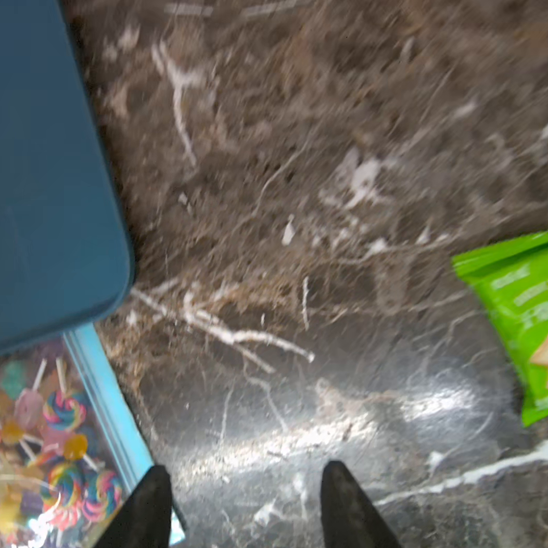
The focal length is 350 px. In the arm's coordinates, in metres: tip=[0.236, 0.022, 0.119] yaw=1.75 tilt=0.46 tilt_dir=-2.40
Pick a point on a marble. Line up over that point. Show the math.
Marble: pixel (346, 125)
Going straight down, the gripper lands at: (295, 362)
Error right in the picture ≈ 0.024 m
Error up in the picture ≈ 0.121 m
Picture right, in the arm's axes = (cos(yaw), sin(yaw)) = (cos(1.75), sin(1.75)) = (-0.178, 0.984)
Picture up, in the arm's axes = (-sin(yaw), cos(yaw)) = (-0.984, -0.178)
Move = error right × picture right + error up × picture up = 0.024 × (-0.178, 0.984) + 0.121 × (-0.984, -0.178) = (-0.123, 0.002) m
Target = tip + move = (0.236, 0.022) + (-0.123, 0.002) = (0.113, 0.024) m
Length of the move = √((-0.123)² + 0.002²) = 0.123 m
Lined up to begin with (within 0.02 m)? 0.123 ≥ 0.02, so no
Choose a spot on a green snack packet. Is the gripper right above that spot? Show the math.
Green snack packet: pixel (533, 277)
Going straight down, the gripper lands at: (295, 362)
Error right in the picture ≈ 0.106 m
Error up in the picture ≈ 0.049 m
Picture right, in the arm's axes = (cos(yaw), sin(yaw)) = (cos(1.75), sin(1.75)) = (-0.178, 0.984)
Picture up, in the arm's axes = (-sin(yaw), cos(yaw)) = (-0.984, -0.178)
Move = error right × picture right + error up × picture up = 0.106 × (-0.178, 0.984) + 0.049 × (-0.984, -0.178) = (-0.067, 0.096) m
Target = tip + move = (0.236, 0.022) + (-0.067, 0.096) = (0.169, 0.118) m
Length of the move = √((-0.067)² + 0.096²) = 0.117 m
Lined up (within 0.02 m)? 0.117 ≥ 0.02, so no
